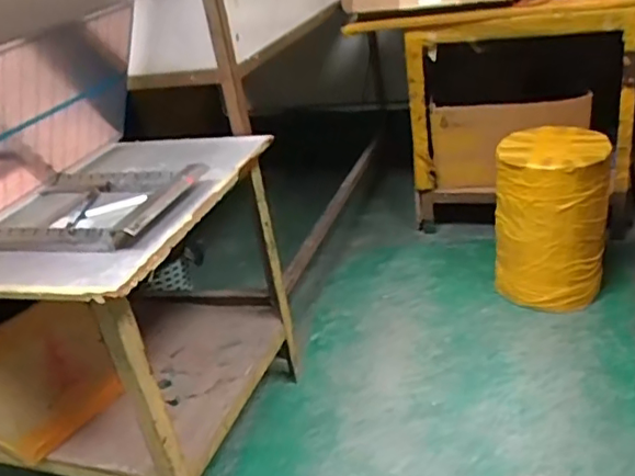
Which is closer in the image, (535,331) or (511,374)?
(511,374)

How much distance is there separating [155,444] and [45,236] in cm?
30.3

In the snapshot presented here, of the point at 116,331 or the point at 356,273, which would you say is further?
the point at 356,273

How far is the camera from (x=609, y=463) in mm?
950

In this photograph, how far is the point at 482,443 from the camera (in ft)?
3.346

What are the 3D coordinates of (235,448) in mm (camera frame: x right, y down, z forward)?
(-140, 360, 1069)

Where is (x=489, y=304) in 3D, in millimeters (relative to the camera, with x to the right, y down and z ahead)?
(378, 146, 1340)

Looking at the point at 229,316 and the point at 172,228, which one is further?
the point at 229,316

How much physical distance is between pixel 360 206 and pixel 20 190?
3.702 ft

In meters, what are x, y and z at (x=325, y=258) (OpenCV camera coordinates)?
(0.021, 0.054, 1.656)

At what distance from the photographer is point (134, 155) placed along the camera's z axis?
107.6 cm

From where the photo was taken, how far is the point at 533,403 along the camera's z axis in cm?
108.9

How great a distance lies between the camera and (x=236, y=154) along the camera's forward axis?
3.391 feet

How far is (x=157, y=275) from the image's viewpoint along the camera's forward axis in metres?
1.342

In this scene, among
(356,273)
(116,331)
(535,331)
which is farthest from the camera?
(356,273)

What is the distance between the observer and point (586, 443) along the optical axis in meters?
0.987

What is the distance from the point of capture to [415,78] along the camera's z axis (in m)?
1.425

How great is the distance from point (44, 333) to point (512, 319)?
35.36 inches

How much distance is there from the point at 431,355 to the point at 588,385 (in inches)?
11.74

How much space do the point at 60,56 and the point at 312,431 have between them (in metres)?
0.746

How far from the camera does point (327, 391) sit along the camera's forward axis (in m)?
1.167

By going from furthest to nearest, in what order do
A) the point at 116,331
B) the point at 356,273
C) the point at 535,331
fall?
the point at 356,273, the point at 535,331, the point at 116,331

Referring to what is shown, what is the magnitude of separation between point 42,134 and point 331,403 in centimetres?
65.4
